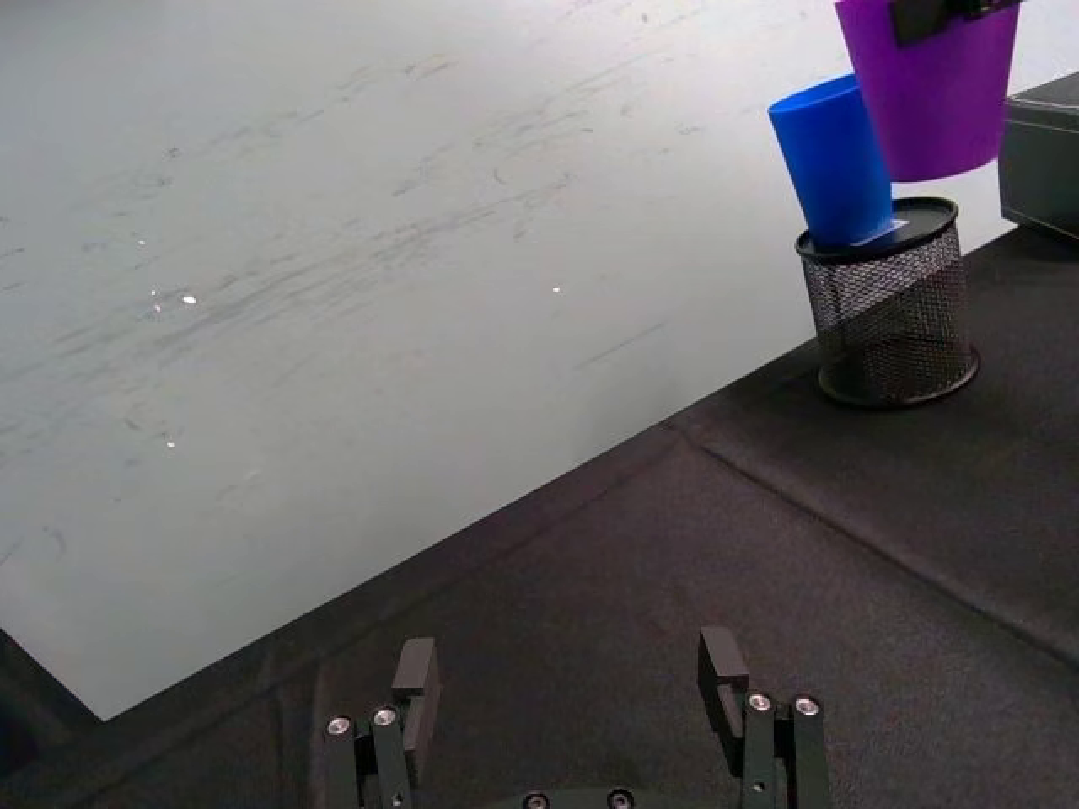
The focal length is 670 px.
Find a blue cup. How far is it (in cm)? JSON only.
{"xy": [821, 125], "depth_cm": 34.3}
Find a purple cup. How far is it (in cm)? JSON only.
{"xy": [934, 93], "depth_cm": 26.9}
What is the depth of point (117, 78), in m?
0.527
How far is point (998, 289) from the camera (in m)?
0.446
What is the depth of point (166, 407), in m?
0.611
